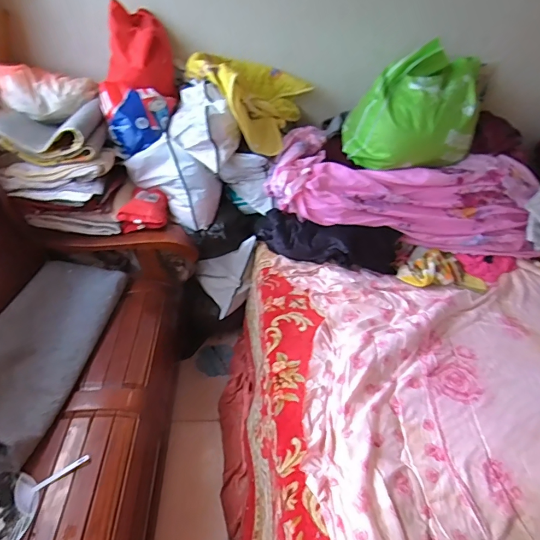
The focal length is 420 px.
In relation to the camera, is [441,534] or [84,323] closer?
[441,534]

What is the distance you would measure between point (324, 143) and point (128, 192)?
73.8cm

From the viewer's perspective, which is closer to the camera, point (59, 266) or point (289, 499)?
point (289, 499)

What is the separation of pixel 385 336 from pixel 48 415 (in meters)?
0.910

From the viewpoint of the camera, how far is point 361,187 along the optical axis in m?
1.443

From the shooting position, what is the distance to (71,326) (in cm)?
127.6

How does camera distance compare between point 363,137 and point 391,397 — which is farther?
point 363,137

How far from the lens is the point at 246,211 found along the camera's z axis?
158.9cm

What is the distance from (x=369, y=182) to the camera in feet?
4.752

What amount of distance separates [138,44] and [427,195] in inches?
44.34

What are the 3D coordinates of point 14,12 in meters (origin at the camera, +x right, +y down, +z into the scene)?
(-0.885, -0.892, 1.443)

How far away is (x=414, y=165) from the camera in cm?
150.1

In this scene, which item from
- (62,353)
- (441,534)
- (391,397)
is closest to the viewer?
(441,534)

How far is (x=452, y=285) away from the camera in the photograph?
56.30 inches

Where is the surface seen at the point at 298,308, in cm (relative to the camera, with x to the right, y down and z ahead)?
(9.0, 12.1, 131.5)

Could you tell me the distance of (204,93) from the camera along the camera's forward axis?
1367 mm

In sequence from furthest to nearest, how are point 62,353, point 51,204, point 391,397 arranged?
point 51,204, point 62,353, point 391,397

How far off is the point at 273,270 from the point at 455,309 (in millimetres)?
601

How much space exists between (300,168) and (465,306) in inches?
28.00

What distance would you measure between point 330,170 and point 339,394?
75.1cm

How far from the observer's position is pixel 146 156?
4.702ft

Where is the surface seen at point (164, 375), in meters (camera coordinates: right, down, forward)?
(-0.333, 0.331, 1.307)

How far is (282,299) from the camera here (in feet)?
4.442
